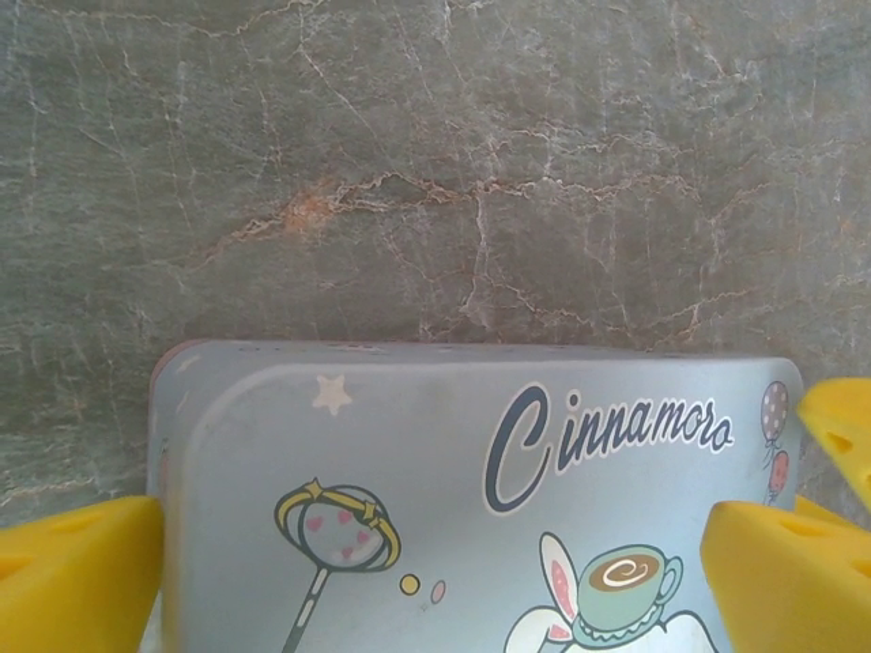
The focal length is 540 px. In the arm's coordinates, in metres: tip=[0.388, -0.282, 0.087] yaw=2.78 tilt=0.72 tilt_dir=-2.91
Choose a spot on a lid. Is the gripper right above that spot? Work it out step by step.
Lid: pixel (449, 463)
Spot straight below the gripper: (435, 525)
Error right in the image ≈ 0.001 m
Error up in the image ≈ 0.011 m
Image right, in the arm's axes = (cos(yaw), sin(yaw)) = (cos(2.78), sin(2.78)) = (-0.935, 0.354)
Image up, in the arm's axes = (-sin(yaw), cos(yaw)) = (-0.354, -0.935)
Move = error right × image right + error up × image up = 0.001 × (-0.935, 0.354) + 0.011 × (-0.354, -0.935) = (-0.005, -0.010) m
Target = tip + move = (0.388, -0.282) + (-0.005, -0.010) = (0.383, -0.292) m
Length of the move = √((-0.005)² + (-0.010)²) = 0.011 m
Lined up (within 0.02 m)? 0.011 < 0.02, so yes
